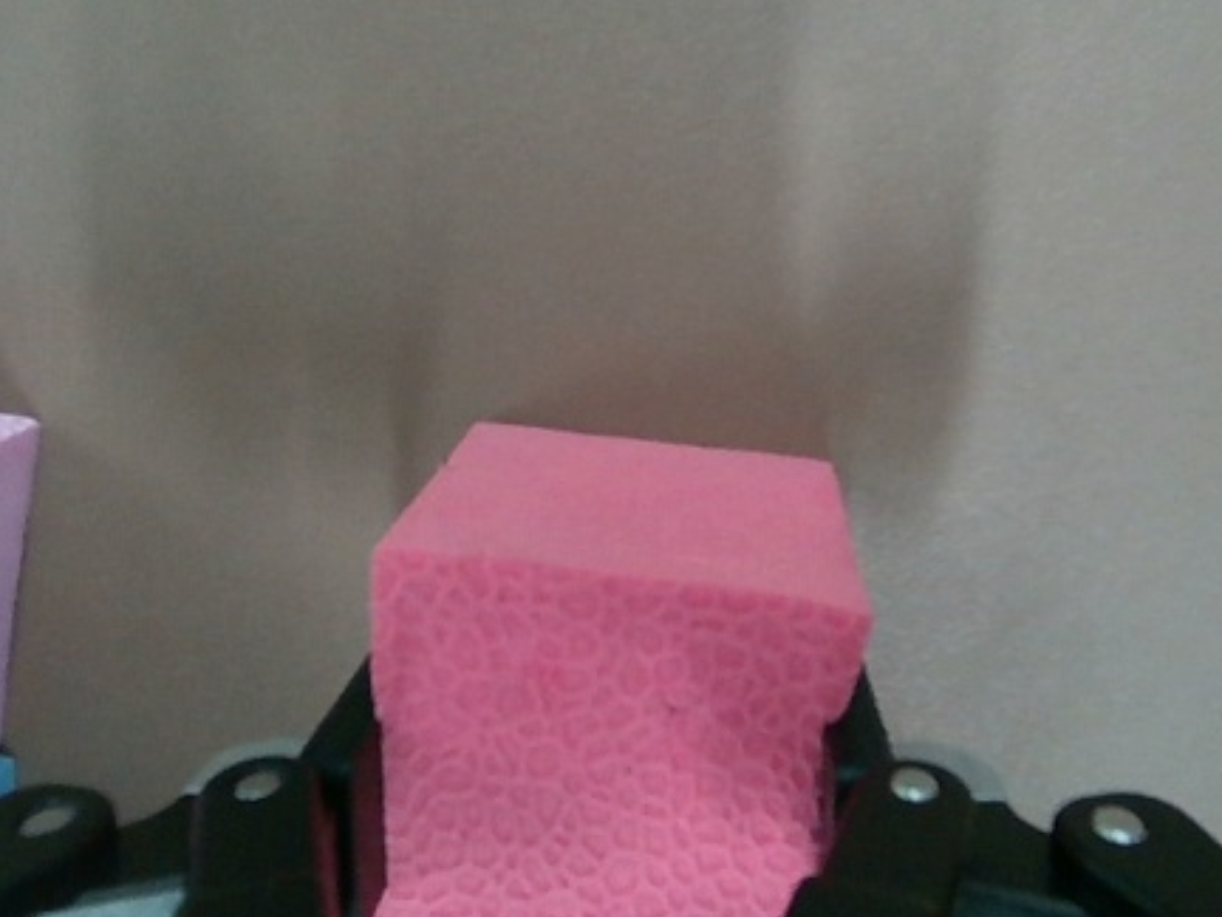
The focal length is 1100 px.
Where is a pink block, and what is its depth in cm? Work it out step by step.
Pixel: (623, 626)
Edge pixels: (376, 699), (831, 721)
Size in the image = sqrt((831 - 376)^2 + (721 - 699)^2) = 456 px
Real size ≈ 5.6 cm
Depth = focal length * real size / size in the image = 1100 * 5.6 / 456 = 13.5 cm
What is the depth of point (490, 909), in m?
0.136
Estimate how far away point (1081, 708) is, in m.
0.185
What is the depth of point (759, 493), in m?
0.163
